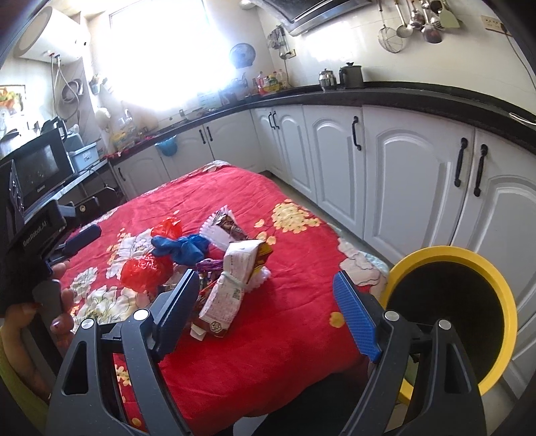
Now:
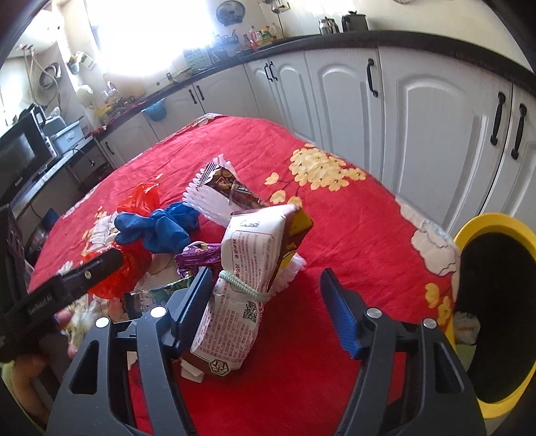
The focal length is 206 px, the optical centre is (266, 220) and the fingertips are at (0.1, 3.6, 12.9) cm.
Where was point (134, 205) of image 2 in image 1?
[164, 232]
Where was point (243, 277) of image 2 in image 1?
[234, 275]
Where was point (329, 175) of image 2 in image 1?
[295, 223]
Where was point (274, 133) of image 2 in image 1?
[265, 189]
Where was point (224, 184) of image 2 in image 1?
[227, 225]
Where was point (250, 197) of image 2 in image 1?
[242, 234]
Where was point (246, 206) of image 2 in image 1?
[239, 239]
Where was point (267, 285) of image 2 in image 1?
[246, 280]
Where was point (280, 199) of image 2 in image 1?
[263, 237]
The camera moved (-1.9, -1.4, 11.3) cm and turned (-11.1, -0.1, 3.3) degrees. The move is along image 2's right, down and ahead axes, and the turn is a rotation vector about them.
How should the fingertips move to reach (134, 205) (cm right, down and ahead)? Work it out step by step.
In image 1: (164, 232)
Lens distortion: too large to triangulate
Depth by eye ≈ 19.5 cm
Right of the camera ≈ -14.7 cm
Down from the camera ≈ -1.7 cm
Offset = (right, down, depth) - fingertips = (-14.7, -1.7, 19.5) - (0.1, 3.6, 12.9) = (-14.8, -5.3, 6.6) cm
Between the fingers? no
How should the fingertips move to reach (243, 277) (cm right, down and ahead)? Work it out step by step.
In image 1: (234, 275)
Lens distortion: small
Without the rotation = (234, 275) rotated by (11.1, 0.1, -3.3) degrees = (237, 236)
Shift in y = 236 - 277 = -41 px
Pixels from centre = 236 - 220 = 16 px
Depth = (focal length * move down - pixels from centre * move ahead) / shift = (206 * (-1.4) - 16 * 11.3) / (-41) = (-288.4 - 180.8) / (-41) = -469.2 / (-41) = 11.4 cm
Right of the camera = (x - centre x) * depth / focal length = (243 - 266) * 11.4 / 206 = -1.3 cm
Down from the camera = (y - centre y) * depth / focal length = (277 - 220) * 11.4 / 206 = 3.2 cm
Offset = (right, down, depth) - fingertips = (-1.3, 3.2, 11.4) - (0.1, 3.6, 12.9) = (-1.4, -0.4, -1.5) cm
Between the fingers? yes
